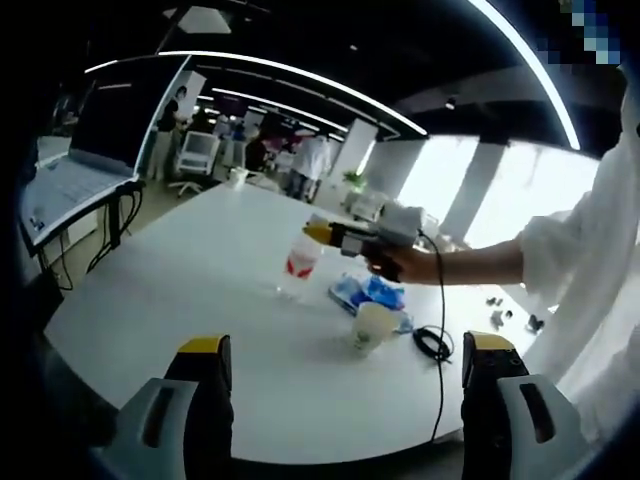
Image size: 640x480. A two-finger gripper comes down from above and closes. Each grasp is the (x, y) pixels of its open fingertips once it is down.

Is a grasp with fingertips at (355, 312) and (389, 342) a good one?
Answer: Yes

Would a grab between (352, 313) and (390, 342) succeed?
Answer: Yes

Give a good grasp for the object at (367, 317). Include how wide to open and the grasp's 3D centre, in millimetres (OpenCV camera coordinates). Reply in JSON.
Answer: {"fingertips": [[350, 314], [392, 341]], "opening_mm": 90, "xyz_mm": [53, 141, 349]}

